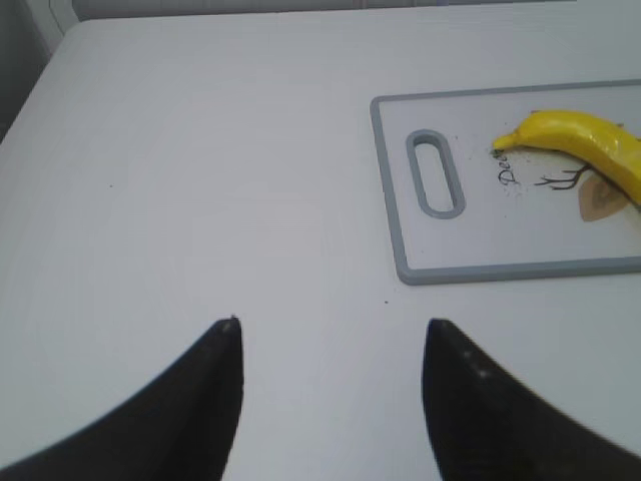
the grey-rimmed white cutting board @ (402,219) lateral offset from jaws (centimeters; use signs: + is right): +6.3
remaining gripper advance to the grey-rimmed white cutting board @ (402,219) (centimeters): 29.5
